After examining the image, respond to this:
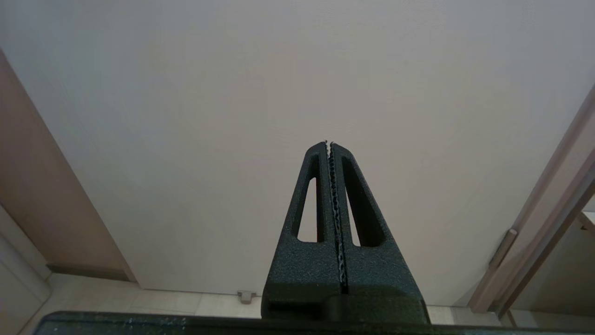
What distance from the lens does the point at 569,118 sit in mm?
446

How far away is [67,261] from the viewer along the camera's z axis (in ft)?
3.09

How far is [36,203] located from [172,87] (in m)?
0.61

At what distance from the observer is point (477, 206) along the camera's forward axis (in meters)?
0.57

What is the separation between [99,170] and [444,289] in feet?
2.76

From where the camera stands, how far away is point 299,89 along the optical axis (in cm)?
46.9

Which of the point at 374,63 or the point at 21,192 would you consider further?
the point at 21,192

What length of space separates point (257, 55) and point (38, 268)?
101.8 cm

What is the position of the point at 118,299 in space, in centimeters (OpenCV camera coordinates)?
(-53.8, 38.8, 88.0)

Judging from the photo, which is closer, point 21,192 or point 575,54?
point 575,54

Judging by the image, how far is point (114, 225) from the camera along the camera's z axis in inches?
28.57

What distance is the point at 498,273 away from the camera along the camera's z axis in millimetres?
652

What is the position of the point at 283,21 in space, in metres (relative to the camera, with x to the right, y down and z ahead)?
(-0.023, -0.204, 0.413)

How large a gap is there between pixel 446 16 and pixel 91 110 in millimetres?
591

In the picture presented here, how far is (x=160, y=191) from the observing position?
0.64m

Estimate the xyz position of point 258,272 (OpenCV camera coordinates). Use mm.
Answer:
(-106, 268, 773)

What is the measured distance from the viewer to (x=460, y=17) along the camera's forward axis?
0.39 meters

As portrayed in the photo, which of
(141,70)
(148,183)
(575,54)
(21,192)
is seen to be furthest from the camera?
(21,192)

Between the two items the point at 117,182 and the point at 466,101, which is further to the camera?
the point at 117,182

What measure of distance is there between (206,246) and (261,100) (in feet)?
1.39

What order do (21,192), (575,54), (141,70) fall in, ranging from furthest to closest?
(21,192), (141,70), (575,54)

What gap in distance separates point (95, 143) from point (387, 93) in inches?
21.58

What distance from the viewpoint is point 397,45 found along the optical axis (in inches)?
16.35
